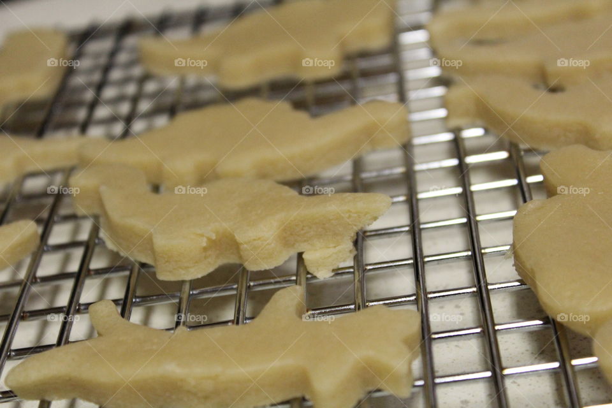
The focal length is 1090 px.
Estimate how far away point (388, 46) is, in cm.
38.0
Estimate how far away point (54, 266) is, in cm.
32.5
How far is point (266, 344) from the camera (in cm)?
27.3
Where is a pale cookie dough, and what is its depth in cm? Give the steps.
Position in the image: (254, 141)
Edge pixels: (83, 159), (409, 129)
Size in pixels = √((409 - 83)² + (159 - 129)²) = 327 px
Actual size ≈ 10.0 cm
Distance from the camera = focal length · actual size / size in pixels = 1090 · 10.0 / 327 = 33.3 cm
